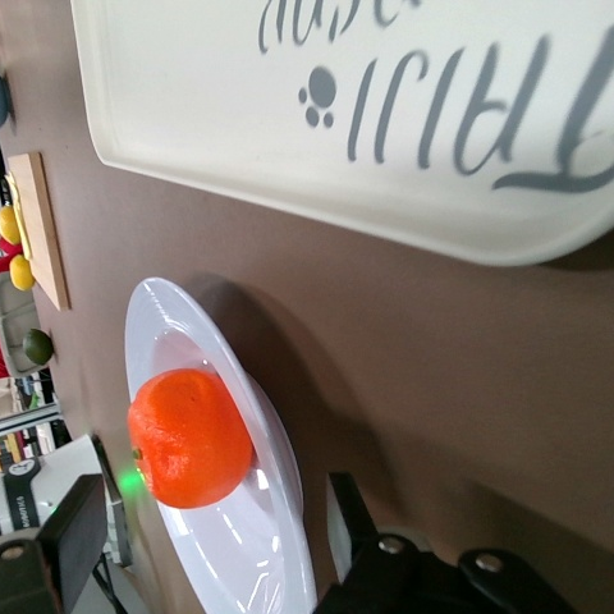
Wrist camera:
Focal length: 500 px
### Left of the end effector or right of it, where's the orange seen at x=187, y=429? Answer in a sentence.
The side of the gripper that the orange seen at x=187, y=429 is on is the left.

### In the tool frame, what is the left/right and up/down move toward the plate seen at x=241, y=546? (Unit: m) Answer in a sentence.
The in-plane displacement from the gripper axis to the plate seen at x=241, y=546 amounts to 0.007 m to the right and 0.095 m down.

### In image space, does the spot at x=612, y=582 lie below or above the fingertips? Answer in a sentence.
The spot at x=612, y=582 appears below the fingertips in the picture.

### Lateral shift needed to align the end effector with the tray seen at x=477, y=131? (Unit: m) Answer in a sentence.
Lining my fingers up with the tray seen at x=477, y=131 takes a sideways move of 0.066 m to the right.

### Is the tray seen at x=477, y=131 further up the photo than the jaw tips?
Yes.

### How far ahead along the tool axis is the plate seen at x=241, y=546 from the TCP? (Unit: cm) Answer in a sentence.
The approach depth from the fingertips to the plate seen at x=241, y=546 is about 11.8 cm.

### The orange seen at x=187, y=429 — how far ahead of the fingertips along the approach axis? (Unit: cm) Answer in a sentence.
Projected onto the approach axis, the distance from the fingertips to the orange seen at x=187, y=429 comes to 7.3 cm.

